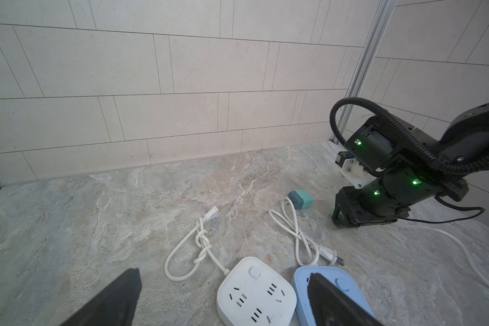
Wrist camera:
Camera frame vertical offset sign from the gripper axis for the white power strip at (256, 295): down
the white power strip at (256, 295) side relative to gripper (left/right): right
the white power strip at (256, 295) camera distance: 26 centimeters
